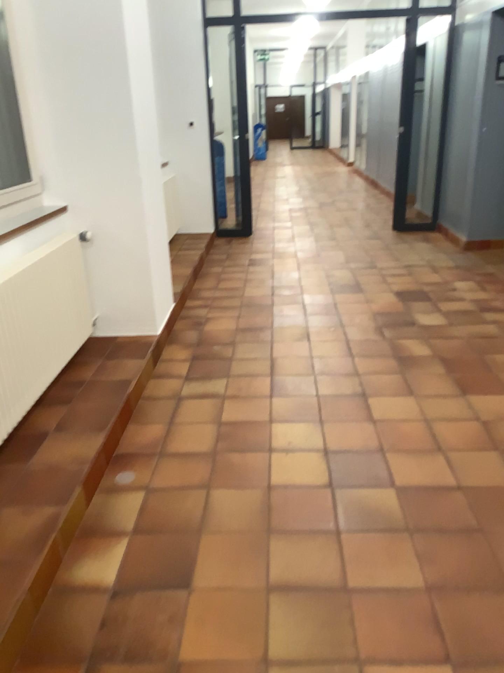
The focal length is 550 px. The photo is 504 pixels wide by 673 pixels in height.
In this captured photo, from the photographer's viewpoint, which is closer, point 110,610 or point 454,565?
point 110,610

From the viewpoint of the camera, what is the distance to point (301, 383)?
3.07 m

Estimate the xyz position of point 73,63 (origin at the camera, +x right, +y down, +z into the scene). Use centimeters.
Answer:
(-95, -143, 298)

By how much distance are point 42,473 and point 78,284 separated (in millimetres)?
1348

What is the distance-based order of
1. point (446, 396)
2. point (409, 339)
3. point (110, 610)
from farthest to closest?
point (409, 339) → point (446, 396) → point (110, 610)

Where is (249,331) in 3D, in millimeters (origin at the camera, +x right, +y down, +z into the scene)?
(-10, 15, 3818)

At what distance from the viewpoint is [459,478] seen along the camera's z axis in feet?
7.36

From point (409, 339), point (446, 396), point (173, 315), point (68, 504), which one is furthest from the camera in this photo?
point (173, 315)

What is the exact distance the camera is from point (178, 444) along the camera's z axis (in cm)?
255

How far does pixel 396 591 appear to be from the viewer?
1.73 metres

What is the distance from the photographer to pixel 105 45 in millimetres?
2951

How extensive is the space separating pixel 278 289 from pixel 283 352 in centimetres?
127

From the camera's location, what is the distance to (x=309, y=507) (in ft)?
6.91

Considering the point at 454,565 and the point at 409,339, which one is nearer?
the point at 454,565

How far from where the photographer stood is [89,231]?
131 inches

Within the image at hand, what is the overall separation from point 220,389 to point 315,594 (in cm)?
145

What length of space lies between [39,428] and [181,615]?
1.17m

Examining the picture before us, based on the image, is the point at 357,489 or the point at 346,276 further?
the point at 346,276

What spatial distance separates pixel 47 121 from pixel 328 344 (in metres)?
2.11

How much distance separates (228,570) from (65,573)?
1.78 ft

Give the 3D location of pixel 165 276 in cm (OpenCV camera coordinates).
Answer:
(-55, -34, 360)

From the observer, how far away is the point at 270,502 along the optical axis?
2.14m

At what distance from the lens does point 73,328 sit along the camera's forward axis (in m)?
3.08
